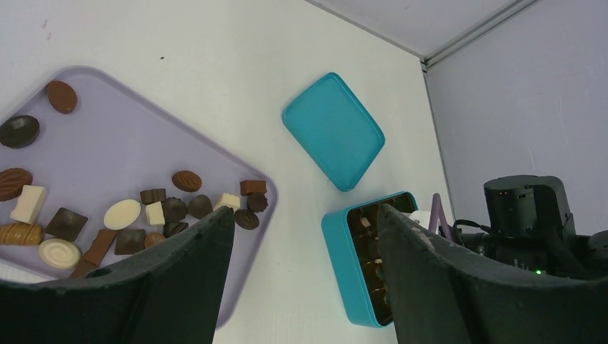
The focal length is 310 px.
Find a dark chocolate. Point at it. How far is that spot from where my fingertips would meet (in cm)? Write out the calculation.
Where the fingertips would meet: pixel (304, 212), depth ≈ 14.9 cm
Dark chocolate: pixel (130, 236), depth ≈ 33.1 cm
Ahead = object depth − fingertip depth = 33.1 − 14.9 = 18.2 cm
Right of the fingertips ≈ -19.0 cm
Down from the fingertips ≈ 5.0 cm
Total distance = √(ahead² + right² + down²) = √(18.2² + (-19.0)² + 5.0²) = 26.8 cm
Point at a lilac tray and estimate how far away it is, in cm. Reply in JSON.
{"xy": [108, 152], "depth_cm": 35.6}
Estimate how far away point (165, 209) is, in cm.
35.7
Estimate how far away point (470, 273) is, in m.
0.070
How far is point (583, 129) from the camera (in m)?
0.617
